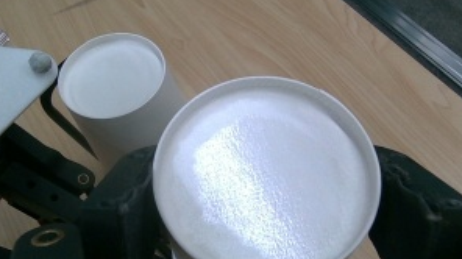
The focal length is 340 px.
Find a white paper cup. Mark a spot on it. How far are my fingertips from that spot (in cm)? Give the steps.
Where the fingertips would meet: pixel (259, 177), depth ~ 11.2 cm
White paper cup: pixel (267, 178), depth ~ 8.3 cm
Forward = object depth - fingertip depth = 8.3 - 11.2 = -2.9 cm
Right of the fingertips ~ 0.0 cm
Down from the fingertips ~ -0.2 cm
Straight-line distance = sqrt(forward**2 + right**2 + down**2) = sqrt((-2.9)**2 + 0.0**2 + (-0.2)**2) = 2.9 cm
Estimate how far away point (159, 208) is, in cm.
8.0
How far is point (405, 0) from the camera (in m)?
1.292
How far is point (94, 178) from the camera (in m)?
0.152
